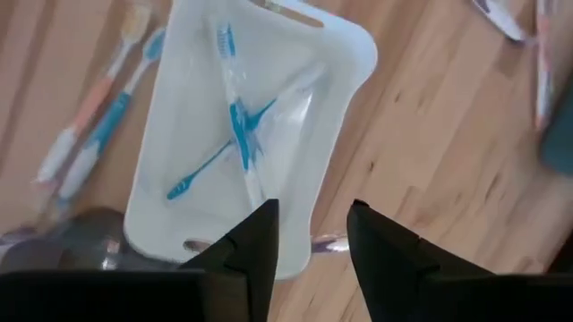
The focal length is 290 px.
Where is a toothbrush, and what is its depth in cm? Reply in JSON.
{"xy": [100, 135], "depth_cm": 25.5}
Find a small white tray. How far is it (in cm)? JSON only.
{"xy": [279, 43], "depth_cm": 25.5}
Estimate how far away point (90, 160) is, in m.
0.26
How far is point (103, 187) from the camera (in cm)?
26.5
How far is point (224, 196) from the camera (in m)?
0.28
